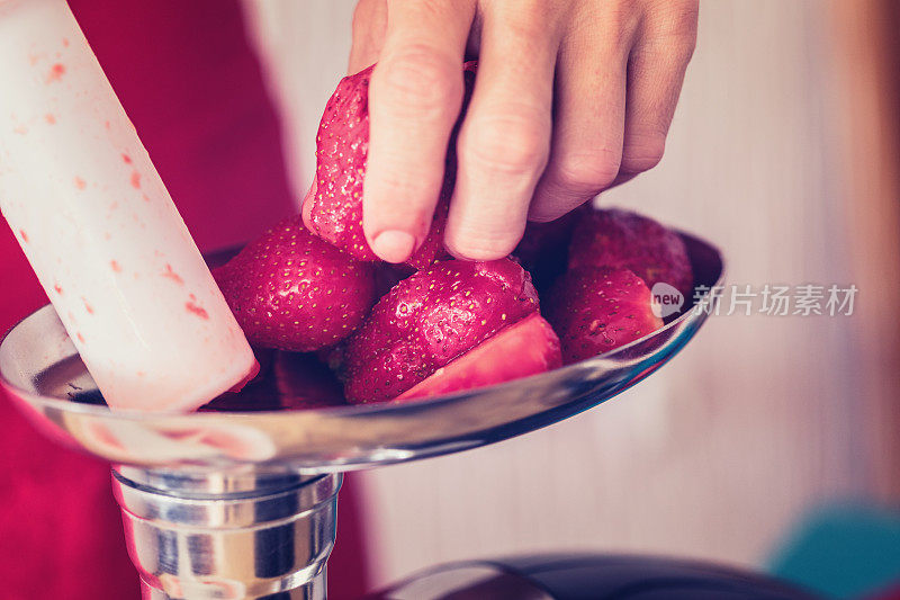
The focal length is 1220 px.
- Camera-to-cut strawberry half at (x=495, y=360) range?
- 244 millimetres.
- Estimate the camera's range to the ripe red strawberry at (x=351, y=173).
- 256 millimetres.
- Length of the straight line joining the cut strawberry half at (x=495, y=360) and the ripe red strawberry at (x=351, y=173)?
- 50 millimetres.
- Report the depth value at point (x=57, y=257).
- 245 millimetres.
- From the camera's point of view, is point (x=35, y=2) more than 490 millimetres away? (yes/no)
- No.
- How much distance separates the camera from point (x=227, y=359)?
- 256 millimetres.
- What's the distance between point (x=227, y=359) and point (x=57, y=257)?
- 40 millimetres.
- Estimate the camera's range to point (x=594, y=84).
- 257 millimetres.
